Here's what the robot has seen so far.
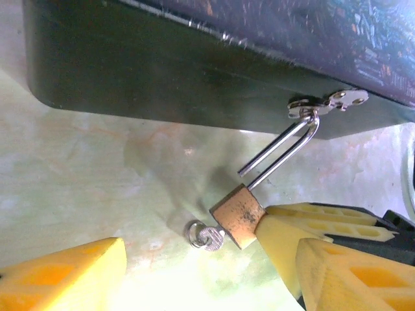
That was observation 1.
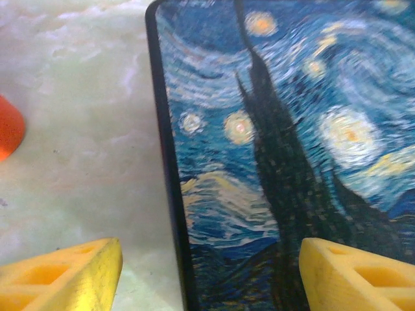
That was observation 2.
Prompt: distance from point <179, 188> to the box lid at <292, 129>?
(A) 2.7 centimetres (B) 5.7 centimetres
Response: B

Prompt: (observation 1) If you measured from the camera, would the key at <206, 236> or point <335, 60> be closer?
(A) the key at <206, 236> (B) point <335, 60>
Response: B

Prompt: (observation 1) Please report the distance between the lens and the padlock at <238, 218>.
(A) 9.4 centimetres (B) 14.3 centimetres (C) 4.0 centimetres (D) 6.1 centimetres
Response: B

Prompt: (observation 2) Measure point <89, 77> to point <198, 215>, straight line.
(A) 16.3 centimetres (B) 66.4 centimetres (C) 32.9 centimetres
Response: A

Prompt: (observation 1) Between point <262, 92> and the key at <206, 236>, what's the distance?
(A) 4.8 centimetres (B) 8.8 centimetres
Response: B

